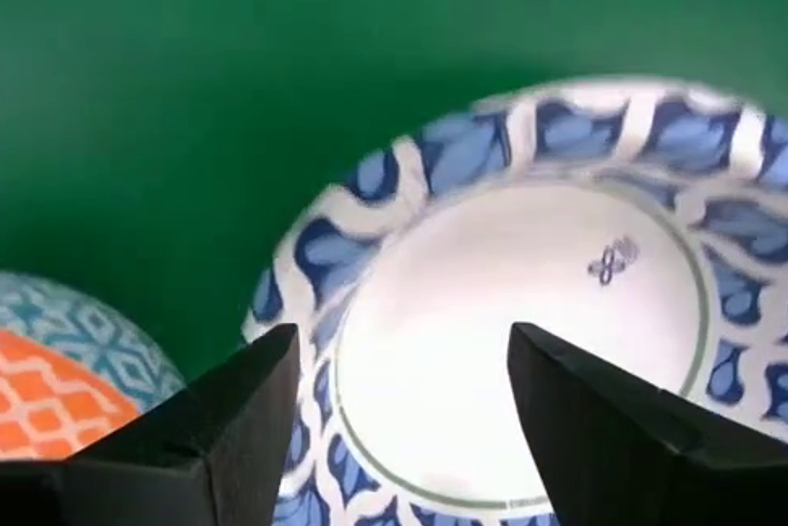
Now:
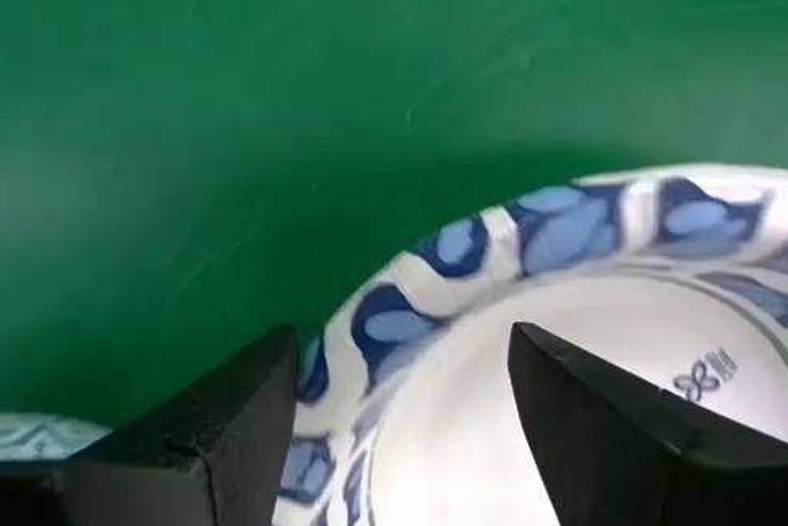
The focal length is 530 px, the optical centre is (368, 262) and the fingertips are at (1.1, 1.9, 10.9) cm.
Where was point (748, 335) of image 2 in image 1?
[643, 221]
